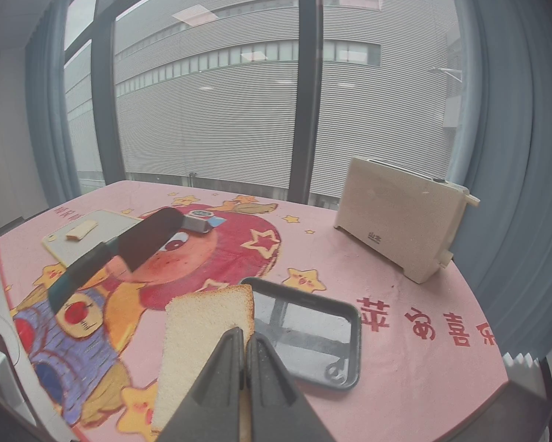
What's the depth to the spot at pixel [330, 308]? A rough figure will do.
I'd say 23 cm.

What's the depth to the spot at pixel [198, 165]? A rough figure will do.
I'd say 109 cm.

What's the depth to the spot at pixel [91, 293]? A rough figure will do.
I'd say 19 cm.

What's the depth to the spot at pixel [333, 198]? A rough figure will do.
I'd say 87 cm.

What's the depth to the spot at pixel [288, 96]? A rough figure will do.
I'd say 81 cm.

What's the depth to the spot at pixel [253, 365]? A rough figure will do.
I'd say 6 cm.

